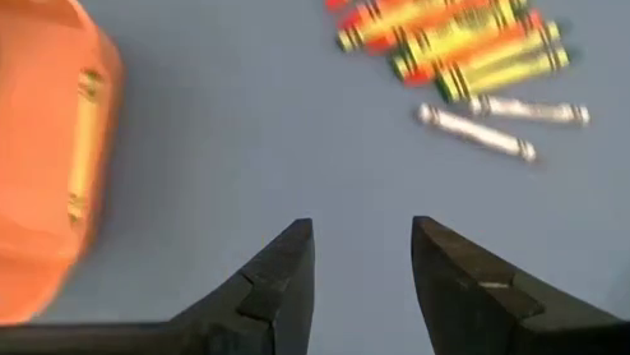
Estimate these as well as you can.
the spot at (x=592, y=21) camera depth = 25.4 cm
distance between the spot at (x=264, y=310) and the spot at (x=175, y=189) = 19.7 cm
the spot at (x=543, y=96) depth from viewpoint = 25.7 cm
